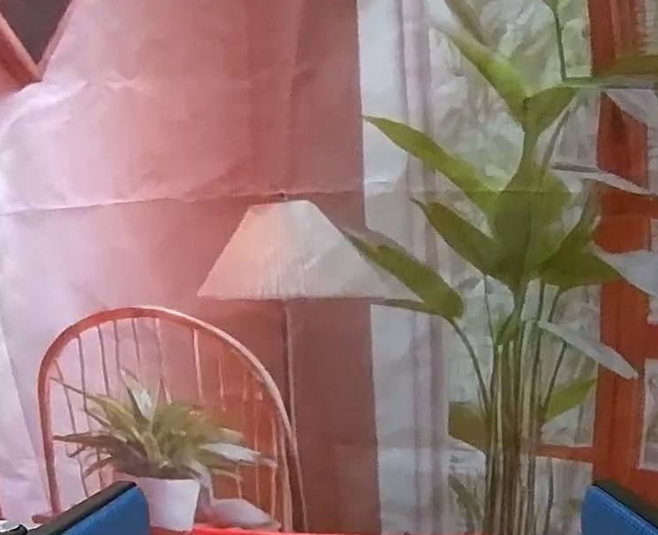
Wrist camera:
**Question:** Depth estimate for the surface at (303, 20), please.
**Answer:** Roughly 799 mm from the viewpoint.

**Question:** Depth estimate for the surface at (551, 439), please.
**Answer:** Roughly 804 mm from the viewpoint.

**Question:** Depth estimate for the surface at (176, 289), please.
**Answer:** Roughly 886 mm from the viewpoint.

